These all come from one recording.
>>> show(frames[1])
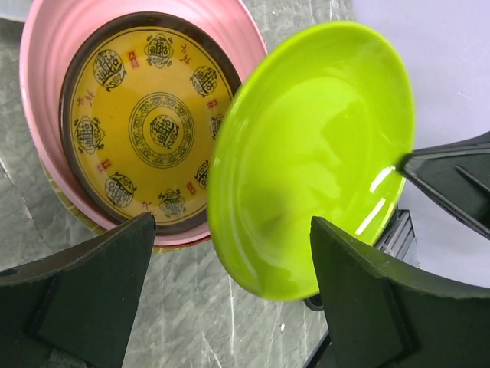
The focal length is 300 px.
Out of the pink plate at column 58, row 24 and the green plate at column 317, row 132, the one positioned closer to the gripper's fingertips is the green plate.
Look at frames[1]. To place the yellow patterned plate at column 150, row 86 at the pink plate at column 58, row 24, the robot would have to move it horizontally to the left in the image.
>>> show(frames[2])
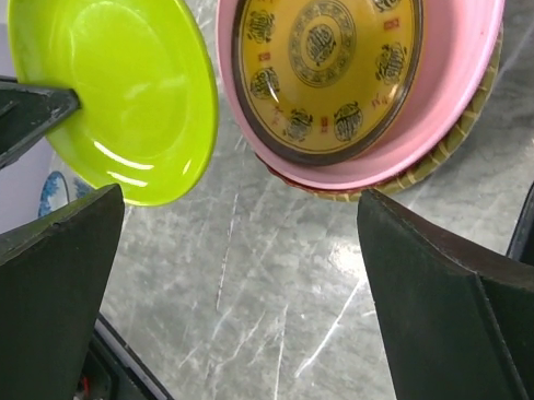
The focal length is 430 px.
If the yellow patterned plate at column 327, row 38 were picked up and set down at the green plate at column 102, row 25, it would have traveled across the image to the left.
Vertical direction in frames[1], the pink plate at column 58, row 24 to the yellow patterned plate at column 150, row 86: down.
